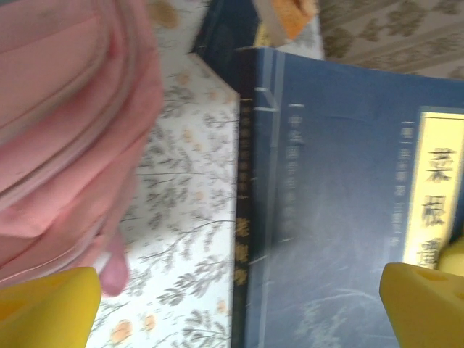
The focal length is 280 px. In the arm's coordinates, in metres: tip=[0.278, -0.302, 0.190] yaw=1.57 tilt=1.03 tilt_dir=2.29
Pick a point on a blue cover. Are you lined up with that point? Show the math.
Blue cover: at (341, 218)
Where the gripper would land if lowered straight down: (93, 253)
Gap right in the image ≈ 0.040 m
Gap up in the image ≈ 0.019 m
Image right, in the arm's axes = (cos(yaw), sin(yaw)) = (cos(1.57), sin(1.57)) = (0.001, 1.000)
Image up, in the arm's axes = (-sin(yaw), cos(yaw)) = (-1.000, 0.001)
Move = gap right · image right + gap up · image up = 0.040 · (0.001, 1.000) + 0.019 · (-1.000, 0.001) = (-0.019, 0.040) m
New position = tip + move = (0.278, -0.302) + (-0.019, 0.040) = (0.259, -0.262) m
Length of the move = √((-0.019)² + 0.040²) = 0.044 m
Lined up (within 0.02 m)? 0.044 ≥ 0.02, so no
